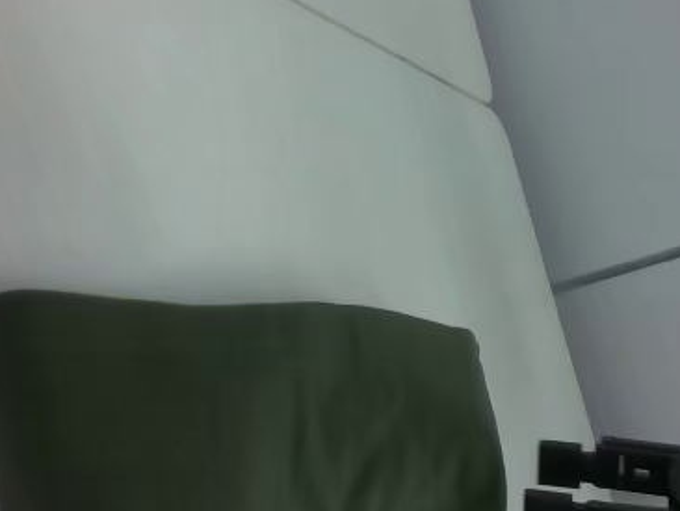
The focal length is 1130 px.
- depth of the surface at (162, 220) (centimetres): 42.0
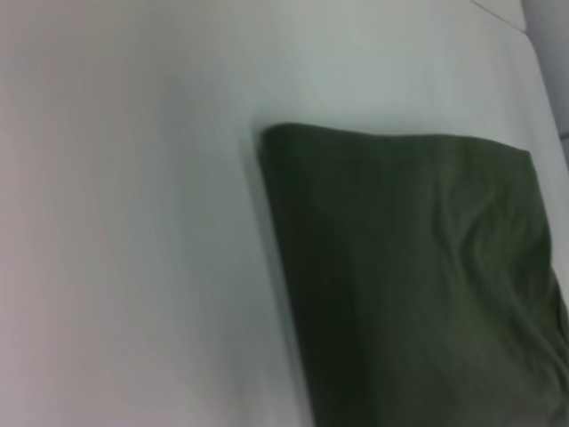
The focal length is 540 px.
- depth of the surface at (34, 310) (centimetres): 18.0
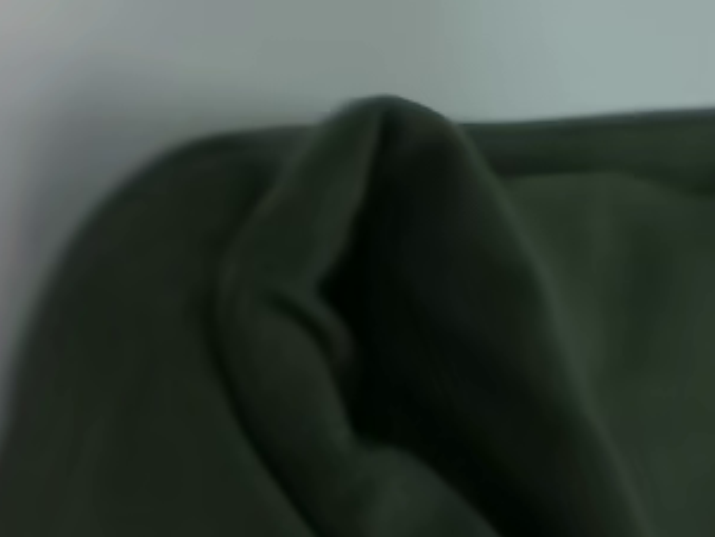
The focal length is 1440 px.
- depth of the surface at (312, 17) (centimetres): 30.4
